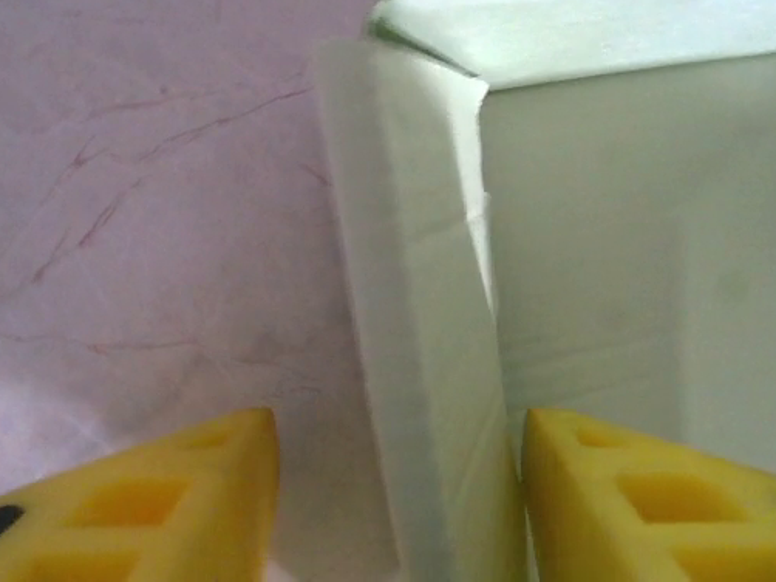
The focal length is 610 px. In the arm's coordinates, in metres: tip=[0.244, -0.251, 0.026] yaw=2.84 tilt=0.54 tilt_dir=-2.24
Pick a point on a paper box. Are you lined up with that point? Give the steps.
Paper box: pixel (611, 133)
Where the gripper would land: (399, 442)
Gap right in the image ≈ 0.038 m
Gap up in the image ≈ 0.049 m
Image right, in the arm's axes = (cos(yaw), sin(yaw)) = (cos(2.84), sin(2.84)) = (-0.955, 0.297)
Image up, in the arm's axes = (-sin(yaw), cos(yaw)) = (-0.297, -0.955)
Move = gap right × image right + gap up × image up = 0.038 × (-0.955, 0.297) + 0.049 × (-0.297, -0.955) = (-0.051, -0.036) m
Target = tip + move = (0.244, -0.251) + (-0.051, -0.036) = (0.193, -0.287) m
Distance to move = √((-0.051)² + (-0.036)²) = 0.062 m
Lined up (within 0.02 m)? 0.062 ≥ 0.02, so no
